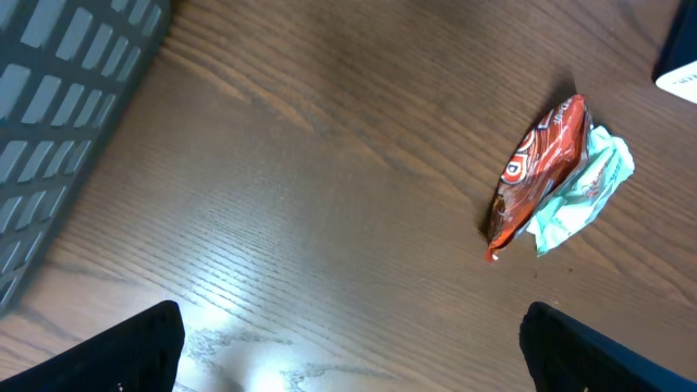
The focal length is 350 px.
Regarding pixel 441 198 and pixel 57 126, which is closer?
pixel 57 126

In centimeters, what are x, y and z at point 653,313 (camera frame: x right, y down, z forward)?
(31.9, 12.3, 36.9)

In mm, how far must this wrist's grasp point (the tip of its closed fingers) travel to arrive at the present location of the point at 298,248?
228

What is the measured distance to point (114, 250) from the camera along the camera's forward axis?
300 millimetres

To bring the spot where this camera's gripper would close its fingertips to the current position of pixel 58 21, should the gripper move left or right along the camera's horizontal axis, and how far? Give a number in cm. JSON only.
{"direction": "left", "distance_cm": 15.1}

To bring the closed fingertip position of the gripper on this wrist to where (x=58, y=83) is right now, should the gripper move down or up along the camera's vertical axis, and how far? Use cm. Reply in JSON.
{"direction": "up", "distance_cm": 10.0}

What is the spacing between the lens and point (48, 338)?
300 mm

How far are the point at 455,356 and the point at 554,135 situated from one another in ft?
0.746

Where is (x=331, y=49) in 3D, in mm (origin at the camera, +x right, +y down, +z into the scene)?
(-17, -128, 307)

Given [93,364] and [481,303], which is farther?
[481,303]

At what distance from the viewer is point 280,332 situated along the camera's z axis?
1.060ft

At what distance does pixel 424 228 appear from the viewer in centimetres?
33.1

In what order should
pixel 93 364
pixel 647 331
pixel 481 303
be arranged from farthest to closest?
pixel 647 331
pixel 481 303
pixel 93 364

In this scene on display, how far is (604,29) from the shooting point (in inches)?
13.20

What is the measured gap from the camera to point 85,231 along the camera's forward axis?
11.66 inches

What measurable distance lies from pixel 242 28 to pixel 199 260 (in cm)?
20.3

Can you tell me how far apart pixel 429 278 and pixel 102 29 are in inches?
12.40

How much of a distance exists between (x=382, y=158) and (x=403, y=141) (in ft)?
0.081

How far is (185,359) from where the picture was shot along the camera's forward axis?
0.315 metres

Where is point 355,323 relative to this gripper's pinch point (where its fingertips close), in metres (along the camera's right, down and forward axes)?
(0.005, 0.085, 0.236)

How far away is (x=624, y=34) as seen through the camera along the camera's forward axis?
33.8 cm

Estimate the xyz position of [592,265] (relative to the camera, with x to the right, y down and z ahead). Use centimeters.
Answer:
(24.5, 6.9, 35.5)

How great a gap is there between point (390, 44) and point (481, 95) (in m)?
0.097

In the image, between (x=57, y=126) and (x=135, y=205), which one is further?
(x=135, y=205)

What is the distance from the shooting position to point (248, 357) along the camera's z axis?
32.2 cm

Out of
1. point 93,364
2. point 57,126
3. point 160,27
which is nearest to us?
point 93,364

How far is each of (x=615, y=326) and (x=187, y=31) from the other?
1.640ft
